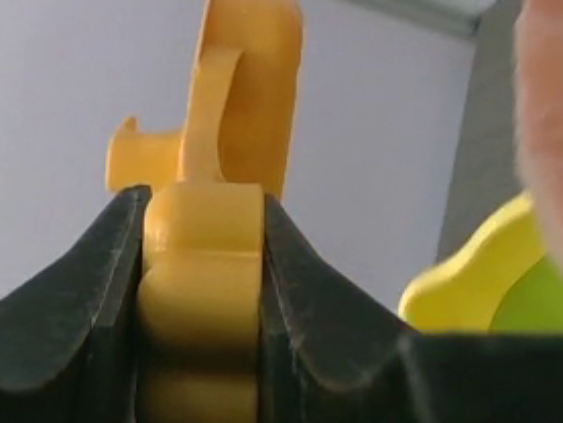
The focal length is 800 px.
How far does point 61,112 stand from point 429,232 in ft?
1.45

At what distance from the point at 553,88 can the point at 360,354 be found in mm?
209

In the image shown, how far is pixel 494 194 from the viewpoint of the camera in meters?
0.79

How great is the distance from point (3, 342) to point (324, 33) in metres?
0.90

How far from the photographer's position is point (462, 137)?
0.89 metres

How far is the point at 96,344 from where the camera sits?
82mm

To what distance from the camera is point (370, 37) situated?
0.96 meters

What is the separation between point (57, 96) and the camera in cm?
84.2

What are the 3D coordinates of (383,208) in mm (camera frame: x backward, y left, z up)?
(-941, -116, 6)

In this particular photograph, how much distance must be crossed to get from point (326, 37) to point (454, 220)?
262mm

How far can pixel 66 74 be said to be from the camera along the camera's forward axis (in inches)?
33.34

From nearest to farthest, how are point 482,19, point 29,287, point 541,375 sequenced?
1. point 541,375
2. point 29,287
3. point 482,19

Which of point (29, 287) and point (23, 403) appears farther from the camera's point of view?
point (29, 287)

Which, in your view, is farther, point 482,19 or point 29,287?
point 482,19

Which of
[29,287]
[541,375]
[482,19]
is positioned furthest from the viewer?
[482,19]

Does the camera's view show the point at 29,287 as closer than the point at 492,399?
No

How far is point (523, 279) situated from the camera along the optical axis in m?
0.56

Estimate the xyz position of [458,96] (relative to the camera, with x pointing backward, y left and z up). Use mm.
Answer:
(-982, -214, 141)

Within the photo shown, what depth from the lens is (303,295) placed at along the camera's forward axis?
9.7 cm

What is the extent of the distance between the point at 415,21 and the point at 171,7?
30.0 cm

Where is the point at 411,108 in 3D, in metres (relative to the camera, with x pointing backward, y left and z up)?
(-0.963, -0.154, 0.124)

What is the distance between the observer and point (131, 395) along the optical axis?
4.53 inches

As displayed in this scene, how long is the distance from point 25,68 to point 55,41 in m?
0.04
